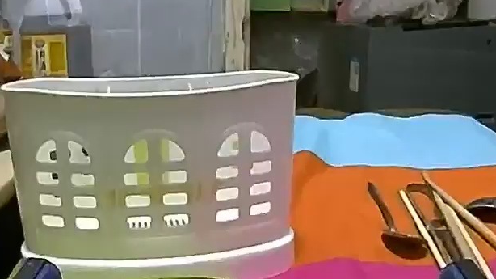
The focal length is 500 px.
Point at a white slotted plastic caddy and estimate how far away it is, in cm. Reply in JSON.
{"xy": [136, 178], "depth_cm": 27.9}
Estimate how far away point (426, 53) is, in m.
1.313
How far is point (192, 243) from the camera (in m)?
0.297
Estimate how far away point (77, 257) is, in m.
0.288
